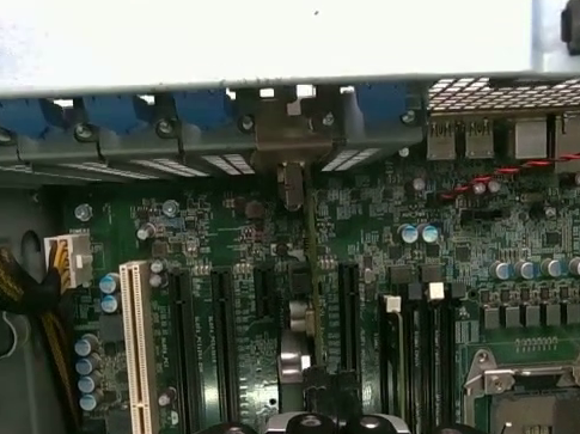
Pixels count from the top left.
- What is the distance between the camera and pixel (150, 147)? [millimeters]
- I'd say 121 millimeters.
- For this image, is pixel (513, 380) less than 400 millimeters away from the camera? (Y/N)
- Y.
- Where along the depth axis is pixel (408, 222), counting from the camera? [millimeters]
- Looks like 229 millimeters.
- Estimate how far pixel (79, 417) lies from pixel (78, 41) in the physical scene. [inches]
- The distance is about 8.2 inches.
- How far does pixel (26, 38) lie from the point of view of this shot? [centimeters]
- 7.8 centimeters, roughly.
